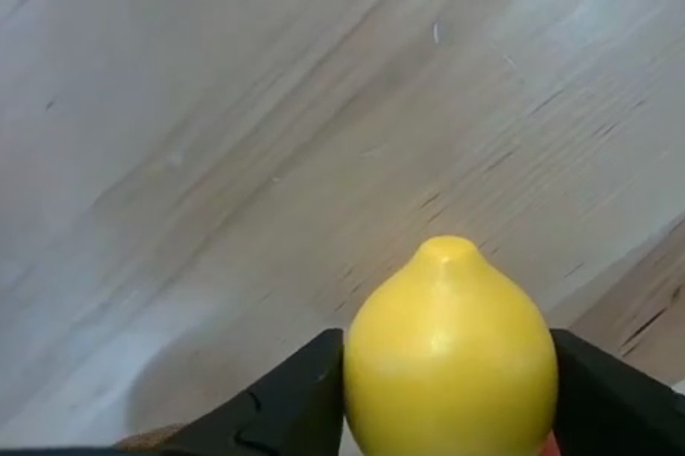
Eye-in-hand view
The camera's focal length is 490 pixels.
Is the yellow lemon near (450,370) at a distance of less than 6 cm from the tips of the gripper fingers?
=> Yes
